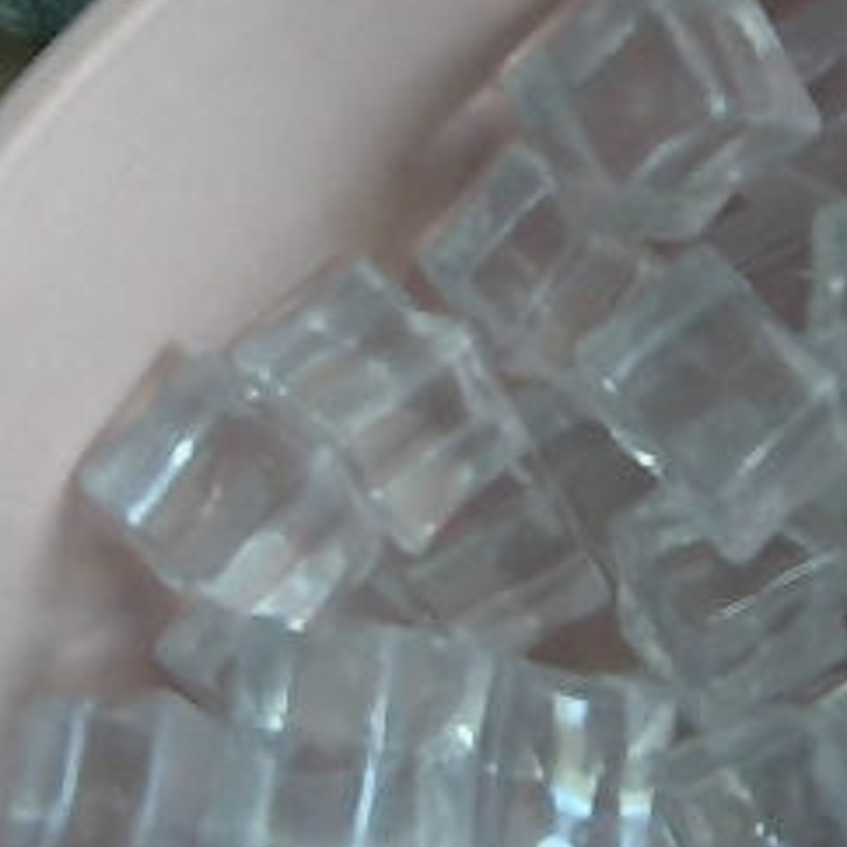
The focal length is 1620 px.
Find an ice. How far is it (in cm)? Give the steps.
Location: (659, 92)
Edge pixels: (562, 177), (758, 7)
Apparent span = √((758 − 562)² + (177 − 7)²) = 259 px
True span ≈ 2.7 cm
Distance = focal length × true span / apparent span = 1620 × 2.7 / 259 = 16.9 cm
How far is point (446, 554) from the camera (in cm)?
17.6
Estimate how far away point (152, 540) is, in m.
0.168
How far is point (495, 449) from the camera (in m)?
0.178
